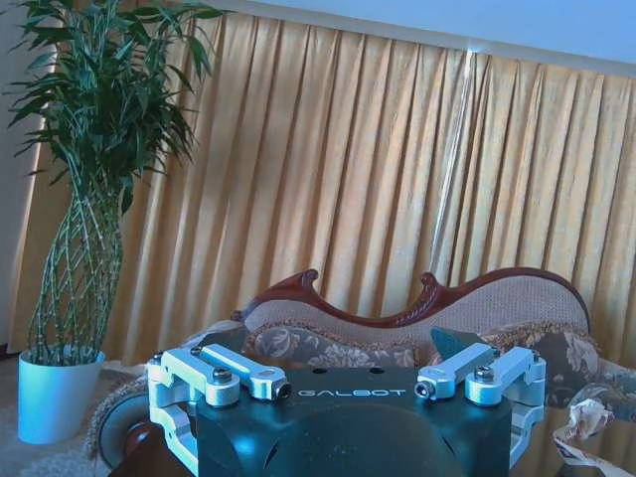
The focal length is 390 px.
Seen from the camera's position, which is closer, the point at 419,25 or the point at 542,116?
the point at 419,25

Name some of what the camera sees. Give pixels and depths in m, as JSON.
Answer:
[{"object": "potted bamboo plant", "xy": [84, 199], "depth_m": 1.713}, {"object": "crumpled beige paper", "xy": [586, 426], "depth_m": 0.476}]

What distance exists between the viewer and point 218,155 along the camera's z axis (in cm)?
243.7

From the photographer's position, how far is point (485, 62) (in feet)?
8.01

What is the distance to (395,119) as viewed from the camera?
2.43 metres

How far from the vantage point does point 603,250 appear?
8.009 feet

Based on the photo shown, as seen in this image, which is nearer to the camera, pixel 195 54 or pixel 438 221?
pixel 195 54

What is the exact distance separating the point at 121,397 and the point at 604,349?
2.66m

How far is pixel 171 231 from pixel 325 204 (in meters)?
0.97

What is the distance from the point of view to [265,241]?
2.45 meters

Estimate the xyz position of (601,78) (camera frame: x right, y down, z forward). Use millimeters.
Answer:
(1778, -1042, 2444)

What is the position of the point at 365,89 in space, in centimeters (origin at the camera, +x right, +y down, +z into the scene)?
(28.5, -95.6, 242.9)

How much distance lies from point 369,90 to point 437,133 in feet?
1.64

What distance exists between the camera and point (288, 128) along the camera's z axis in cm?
243.7

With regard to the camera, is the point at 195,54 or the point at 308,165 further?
the point at 308,165

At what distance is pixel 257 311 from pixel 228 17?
183.9cm

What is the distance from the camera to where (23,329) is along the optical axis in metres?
2.38

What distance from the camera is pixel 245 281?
245.6 cm
